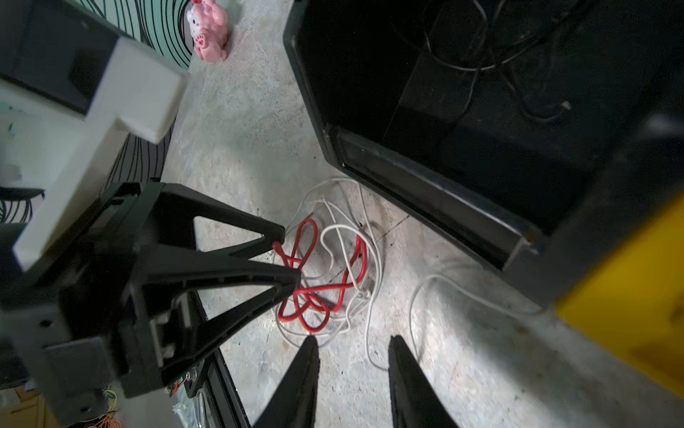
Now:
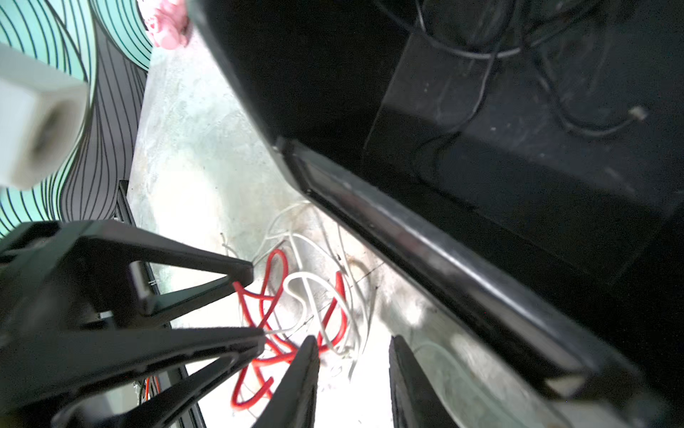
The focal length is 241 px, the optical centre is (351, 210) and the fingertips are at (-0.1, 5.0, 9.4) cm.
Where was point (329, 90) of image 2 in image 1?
[362, 92]
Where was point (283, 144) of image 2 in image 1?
[329, 129]
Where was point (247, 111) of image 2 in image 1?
[308, 103]
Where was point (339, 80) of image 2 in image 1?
[370, 84]
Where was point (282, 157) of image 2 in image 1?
[328, 138]
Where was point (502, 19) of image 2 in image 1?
[484, 45]
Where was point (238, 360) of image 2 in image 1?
[281, 292]
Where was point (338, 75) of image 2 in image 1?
[369, 81]
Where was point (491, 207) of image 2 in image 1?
[477, 175]
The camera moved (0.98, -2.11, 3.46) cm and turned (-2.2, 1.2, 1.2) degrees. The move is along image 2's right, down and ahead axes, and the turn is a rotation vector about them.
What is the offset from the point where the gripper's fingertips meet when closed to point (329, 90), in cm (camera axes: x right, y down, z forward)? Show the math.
In image 1: (362, 92)
Lens distortion: small
Corrected for the turn = (362, 92) rotated by (2.2, -1.2, -1.2) degrees = (354, 80)
Parallax in x = 354 - 329 = 25 px
Pixels from centre = 354 - 351 = 3 px
Depth = (focal length × move right - pixels from centre × move ahead) / parallax = (241 × 0.98 - 3 × 3.46) / 25 = (236.18 - 10.38) / 25 = 225.8 / 25 = 9.0 cm
Right of the camera ≈ -0.8 cm
Down from the camera ≈ -4.2 cm
From the fingertips = (right, down, depth) - fingertips = (-0.8, -4.2, 9.0) - (-0.1, 5.0, 9.4) = (-0.7, -9.2, -0.4) cm
Between the fingers? no
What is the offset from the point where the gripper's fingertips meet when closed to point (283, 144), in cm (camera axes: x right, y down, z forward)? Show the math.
In image 1: (329, 129)
Lens distortion: small
Corrected for the turn = (329, 129) rotated by (2.2, -1.2, -1.2) degrees = (322, 119)
Parallax in x = 322 - 283 = 39 px
Pixels from centre = 322 - 351 = -29 px
Depth = (focal length × move right - pixels from centre × move ahead) / parallax = (241 × 0.98 - (-29) × 3.46) / 39 = (236.18 - (-100.34)) / 39 = 336.52 / 39 = 8.6 cm
Right of the camera ≈ -2.5 cm
Down from the camera ≈ -2.2 cm
From the fingertips = (right, down, depth) - fingertips = (-2.5, -2.2, 8.6) - (-0.1, 5.0, 9.4) = (-2.4, -7.2, -0.8) cm
Between the fingers? no
